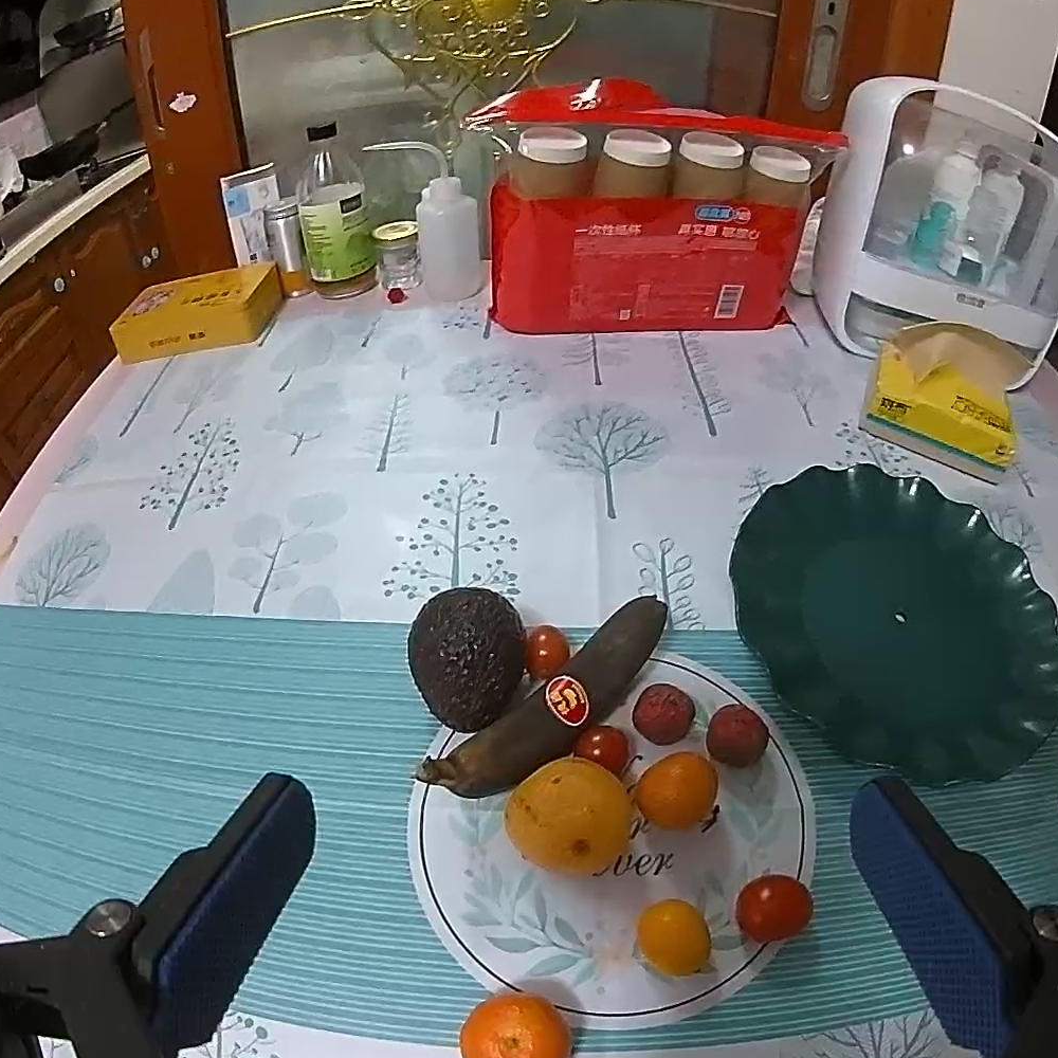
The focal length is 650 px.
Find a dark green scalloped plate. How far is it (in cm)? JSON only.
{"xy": [893, 619], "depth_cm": 37.5}
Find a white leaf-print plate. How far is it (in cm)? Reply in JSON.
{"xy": [516, 925], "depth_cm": 27.1}
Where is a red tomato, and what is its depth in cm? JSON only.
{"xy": [776, 906], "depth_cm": 25.6}
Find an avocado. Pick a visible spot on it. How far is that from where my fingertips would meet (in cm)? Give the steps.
Where the fingertips would meet: pixel (574, 768), depth: about 13.1 cm
Avocado: pixel (463, 638), depth: about 30.1 cm
Ahead = object depth - fingertip depth = 30.1 - 13.1 = 17.0 cm
Right of the fingertips: about -5.2 cm
Down from the fingertips: about -1.6 cm
Straight-line distance = sqrt(ahead^2 + right^2 + down^2) = sqrt(17.0^2 + (-5.2)^2 + (-1.6)^2) = 17.8 cm
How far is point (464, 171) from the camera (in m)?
0.564
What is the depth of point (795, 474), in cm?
46.1
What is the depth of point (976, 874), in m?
0.074
